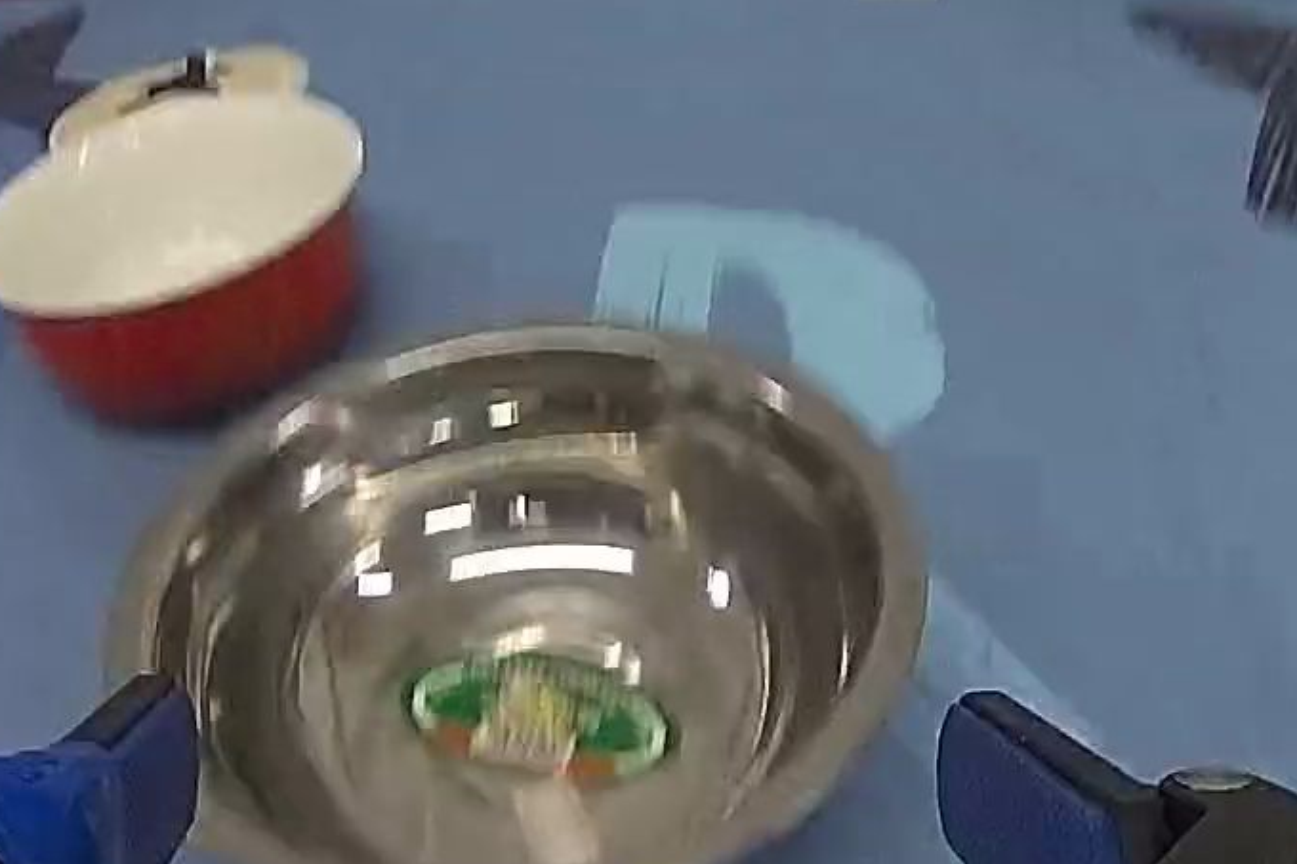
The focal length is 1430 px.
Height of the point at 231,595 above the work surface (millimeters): 28
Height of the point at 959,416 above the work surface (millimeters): 0
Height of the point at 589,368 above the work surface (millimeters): 40
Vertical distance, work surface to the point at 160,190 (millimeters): 37
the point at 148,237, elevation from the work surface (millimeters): 25
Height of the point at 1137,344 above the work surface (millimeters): 0
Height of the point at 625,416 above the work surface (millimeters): 33
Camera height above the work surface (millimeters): 218
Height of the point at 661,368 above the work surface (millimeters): 41
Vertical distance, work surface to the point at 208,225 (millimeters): 25
